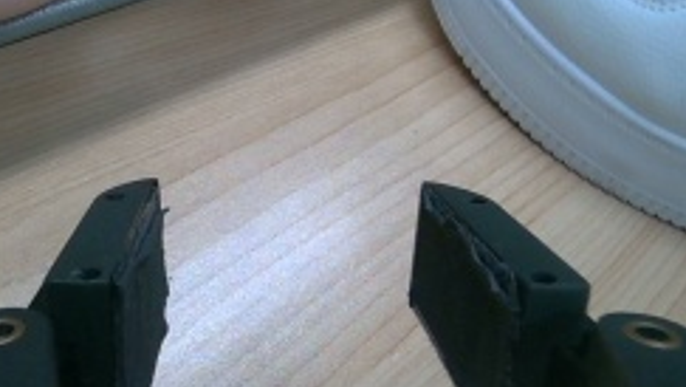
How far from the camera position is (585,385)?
76 mm

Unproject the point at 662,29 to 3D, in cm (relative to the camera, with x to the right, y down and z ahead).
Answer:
(10.6, -5.5, 23.0)

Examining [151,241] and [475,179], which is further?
[475,179]

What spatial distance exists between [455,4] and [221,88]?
0.338 ft

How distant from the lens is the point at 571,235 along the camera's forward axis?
0.22 meters

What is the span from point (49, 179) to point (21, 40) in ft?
0.18

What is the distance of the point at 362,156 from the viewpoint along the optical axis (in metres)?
0.21

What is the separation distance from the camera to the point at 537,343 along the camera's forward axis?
8.2cm

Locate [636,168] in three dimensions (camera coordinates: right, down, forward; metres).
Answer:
(0.104, -0.008, 0.240)

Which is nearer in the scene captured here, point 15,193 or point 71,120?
point 15,193

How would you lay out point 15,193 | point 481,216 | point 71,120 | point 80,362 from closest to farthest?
point 80,362 → point 481,216 → point 15,193 → point 71,120

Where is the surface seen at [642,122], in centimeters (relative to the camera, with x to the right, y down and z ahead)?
(10.4, -2.4, 23.8)

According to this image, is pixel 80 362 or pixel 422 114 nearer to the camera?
pixel 80 362

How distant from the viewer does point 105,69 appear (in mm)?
191

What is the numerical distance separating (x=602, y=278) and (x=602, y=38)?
0.09m

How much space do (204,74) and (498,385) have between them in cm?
15.3

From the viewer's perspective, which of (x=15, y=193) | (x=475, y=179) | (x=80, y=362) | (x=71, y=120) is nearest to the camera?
(x=80, y=362)

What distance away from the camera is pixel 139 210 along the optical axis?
0.10 metres

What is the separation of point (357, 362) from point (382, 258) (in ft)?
0.12

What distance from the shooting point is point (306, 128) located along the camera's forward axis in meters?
0.21

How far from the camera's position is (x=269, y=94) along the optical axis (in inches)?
8.24

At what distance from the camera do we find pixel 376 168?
0.678 feet

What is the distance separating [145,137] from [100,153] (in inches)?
0.60
